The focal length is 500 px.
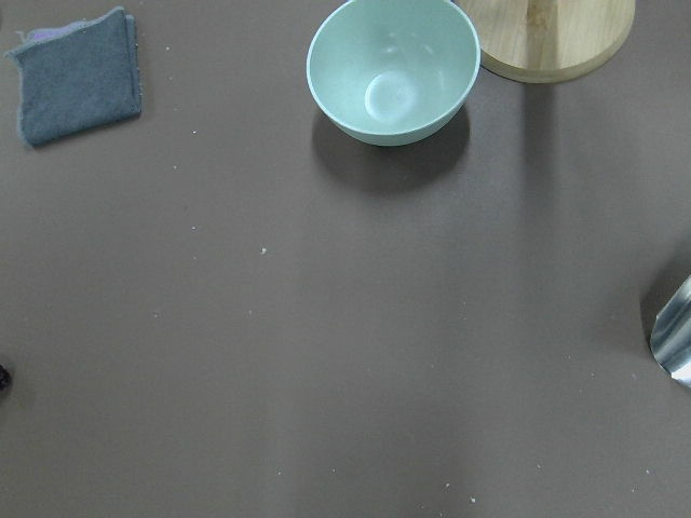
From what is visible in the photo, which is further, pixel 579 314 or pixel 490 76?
pixel 490 76

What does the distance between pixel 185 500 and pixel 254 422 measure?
7.7 centimetres

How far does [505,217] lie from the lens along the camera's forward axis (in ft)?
1.30

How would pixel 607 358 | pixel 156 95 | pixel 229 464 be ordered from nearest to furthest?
1. pixel 607 358
2. pixel 229 464
3. pixel 156 95

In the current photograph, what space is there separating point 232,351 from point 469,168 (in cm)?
24.4

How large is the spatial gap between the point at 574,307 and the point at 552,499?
13.5 centimetres

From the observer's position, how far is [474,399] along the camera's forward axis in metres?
0.36

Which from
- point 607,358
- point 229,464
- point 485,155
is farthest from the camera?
point 485,155

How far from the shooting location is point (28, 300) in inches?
17.57

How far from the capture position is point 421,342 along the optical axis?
38.1 centimetres

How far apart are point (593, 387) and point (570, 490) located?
71mm

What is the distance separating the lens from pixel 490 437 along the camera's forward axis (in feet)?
1.17

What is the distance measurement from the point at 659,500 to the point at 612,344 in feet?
0.34

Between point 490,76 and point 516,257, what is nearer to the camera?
point 516,257

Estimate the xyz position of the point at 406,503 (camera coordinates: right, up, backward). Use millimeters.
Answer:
(42, -175, -354)

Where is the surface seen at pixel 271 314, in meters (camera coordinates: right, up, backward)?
(-0.061, -0.047, -0.406)

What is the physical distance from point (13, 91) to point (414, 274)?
0.45 m

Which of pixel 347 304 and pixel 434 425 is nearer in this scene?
pixel 434 425

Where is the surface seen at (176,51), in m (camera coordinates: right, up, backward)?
(-0.168, 0.204, -0.492)

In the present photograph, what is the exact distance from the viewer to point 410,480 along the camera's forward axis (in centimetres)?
35.7

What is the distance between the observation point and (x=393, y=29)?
16.71 inches

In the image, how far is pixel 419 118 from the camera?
418 millimetres

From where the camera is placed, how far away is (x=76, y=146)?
482mm
